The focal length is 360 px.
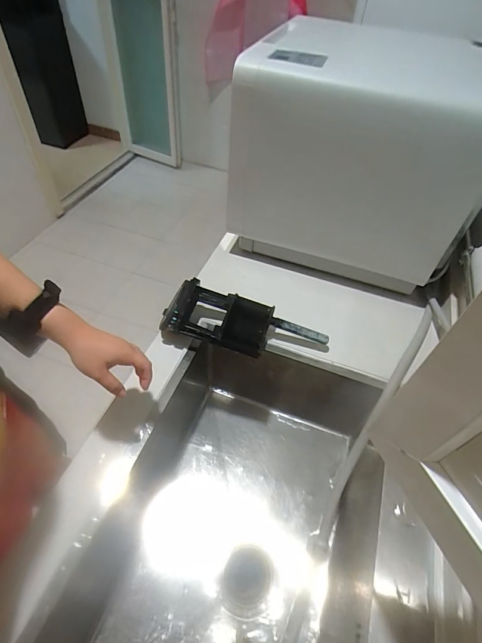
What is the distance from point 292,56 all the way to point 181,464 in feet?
2.498

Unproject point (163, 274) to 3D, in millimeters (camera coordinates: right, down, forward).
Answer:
(-381, -232, 1752)

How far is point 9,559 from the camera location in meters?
0.415

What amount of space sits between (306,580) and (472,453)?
52.4cm

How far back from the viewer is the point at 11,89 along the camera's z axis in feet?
4.301

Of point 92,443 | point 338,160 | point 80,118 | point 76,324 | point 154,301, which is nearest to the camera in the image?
point 76,324

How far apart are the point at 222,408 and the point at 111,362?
15.01 inches

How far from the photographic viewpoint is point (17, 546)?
0.426m

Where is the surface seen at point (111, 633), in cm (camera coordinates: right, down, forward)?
(-19.2, 46.4, 53.3)

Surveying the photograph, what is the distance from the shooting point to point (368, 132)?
2.039 feet

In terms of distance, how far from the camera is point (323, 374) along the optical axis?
26.53 inches

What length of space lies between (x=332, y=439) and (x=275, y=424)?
126 mm

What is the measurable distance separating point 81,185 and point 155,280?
3.063 ft

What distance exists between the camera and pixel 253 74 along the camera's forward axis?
0.561m

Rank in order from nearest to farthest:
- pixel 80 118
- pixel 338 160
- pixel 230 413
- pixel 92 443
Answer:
pixel 92 443 < pixel 338 160 < pixel 230 413 < pixel 80 118

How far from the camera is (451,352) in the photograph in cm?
19.4

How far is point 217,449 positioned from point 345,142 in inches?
25.14

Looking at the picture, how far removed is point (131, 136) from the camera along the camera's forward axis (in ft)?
6.924

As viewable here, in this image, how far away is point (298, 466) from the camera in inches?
28.42

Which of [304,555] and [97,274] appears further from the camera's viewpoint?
[97,274]

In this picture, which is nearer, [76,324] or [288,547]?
[76,324]

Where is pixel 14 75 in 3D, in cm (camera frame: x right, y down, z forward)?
(-83.6, -90.8, 132.1)

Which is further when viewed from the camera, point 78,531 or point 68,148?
point 68,148
